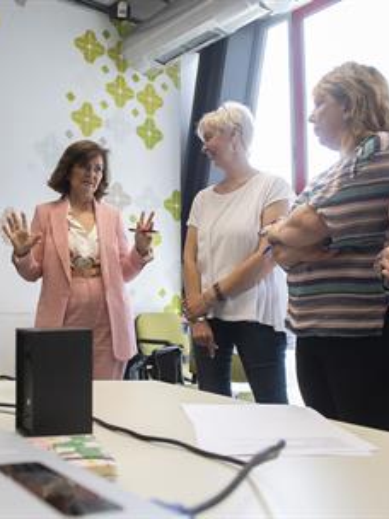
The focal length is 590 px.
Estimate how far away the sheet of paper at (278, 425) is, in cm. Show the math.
Edge pixels: (197, 443), (372, 444)
Real span ~ 27.7 cm
Span in the image = sqrt((372 - 197)**2 + (444 - 443)**2) = 175 px
Depth = focal length * real span / span in the image = 590 * 27.7 / 175 = 93.4 cm
